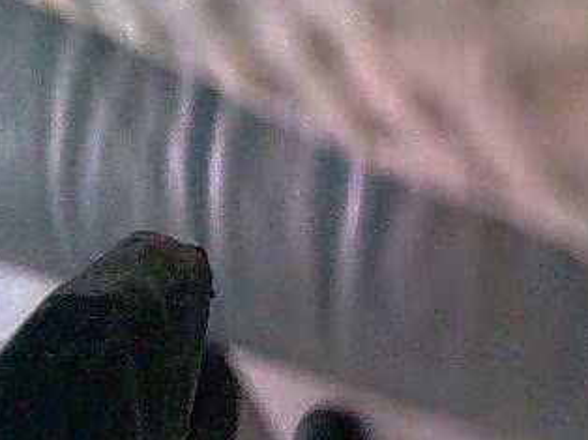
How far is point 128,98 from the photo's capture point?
0.716 ft

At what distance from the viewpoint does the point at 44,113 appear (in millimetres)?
234

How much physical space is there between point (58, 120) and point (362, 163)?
0.097 meters

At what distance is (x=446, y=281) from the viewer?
0.178 meters

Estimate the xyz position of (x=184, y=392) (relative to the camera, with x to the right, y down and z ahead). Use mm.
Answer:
(-13, 21, 94)

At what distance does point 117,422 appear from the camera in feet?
0.239

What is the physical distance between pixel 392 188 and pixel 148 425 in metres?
0.110

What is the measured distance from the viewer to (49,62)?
0.232 meters

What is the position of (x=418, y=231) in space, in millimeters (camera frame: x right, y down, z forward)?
(30, 3, 178)

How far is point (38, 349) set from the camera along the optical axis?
7.0 cm

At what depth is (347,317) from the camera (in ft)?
0.655

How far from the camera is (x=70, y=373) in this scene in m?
0.068

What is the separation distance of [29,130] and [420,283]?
0.129 metres

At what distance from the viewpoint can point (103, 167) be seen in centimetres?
22.5

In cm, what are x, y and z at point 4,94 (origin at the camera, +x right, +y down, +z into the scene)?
(-8.6, -3.8, 24.1)

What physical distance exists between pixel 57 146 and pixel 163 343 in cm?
16.2
